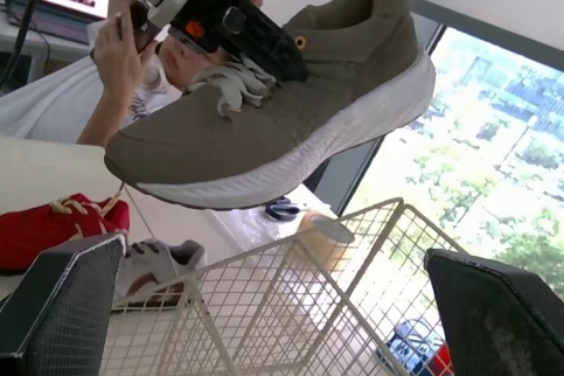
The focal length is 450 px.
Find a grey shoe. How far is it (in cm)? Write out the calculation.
Location: (271, 146)
Opposite edges: (160, 197), (413, 24)
Size in pixels = √((413 − 160)² + (197 − 24)²) = 306 px
Real size ≈ 18.5 cm
Distance from the camera = focal length × real size / size in pixels = 450 × 18.5 / 306 = 27.2 cm
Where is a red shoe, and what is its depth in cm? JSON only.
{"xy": [4, 243], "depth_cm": 42.1}
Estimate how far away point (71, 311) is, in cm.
7.3
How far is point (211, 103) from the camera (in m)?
0.284
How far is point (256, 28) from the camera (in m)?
0.270
